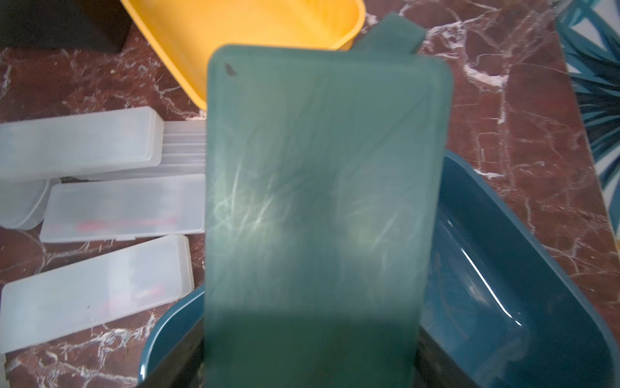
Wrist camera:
Question: Estimate depth: the dark green pencil case located at (322, 187).
Options: 4.0 centimeters | 16.6 centimeters | 10.3 centimeters | 6.4 centimeters
Answer: 6.4 centimeters

Question: Quick one: depth of the spot at pixel (430, 29)?
Options: 36.4 centimeters | 65.3 centimeters
Answer: 36.4 centimeters

Question: Tell me the distance from the viewpoint to the spot at pixel (174, 38).
Options: 8.9 centimeters | 17.8 centimeters | 35.7 centimeters | 4.4 centimeters
Answer: 35.7 centimeters

Question: What depth would a depth sensor at the camera report for the spot at pixel (541, 64)?
Options: 21.8 centimeters | 34.1 centimeters | 13.9 centimeters
Answer: 34.1 centimeters

